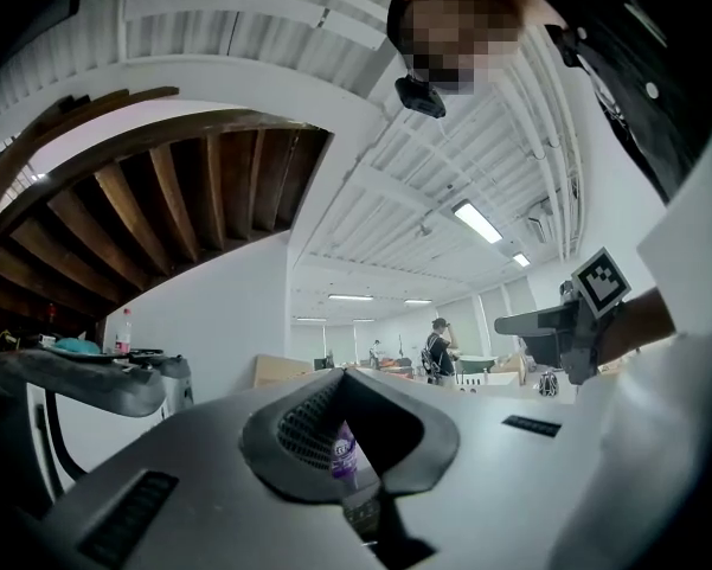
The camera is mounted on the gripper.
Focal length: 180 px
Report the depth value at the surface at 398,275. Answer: 3.80 meters
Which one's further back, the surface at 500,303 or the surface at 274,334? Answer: the surface at 500,303
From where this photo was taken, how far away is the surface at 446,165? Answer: 1.42 meters
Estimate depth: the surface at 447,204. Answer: 1.69 meters
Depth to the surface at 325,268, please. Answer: 2.91 meters
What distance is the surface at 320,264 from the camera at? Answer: 2.84 meters
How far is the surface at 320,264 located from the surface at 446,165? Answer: 2.18 meters
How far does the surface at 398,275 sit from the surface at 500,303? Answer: 3.73 meters
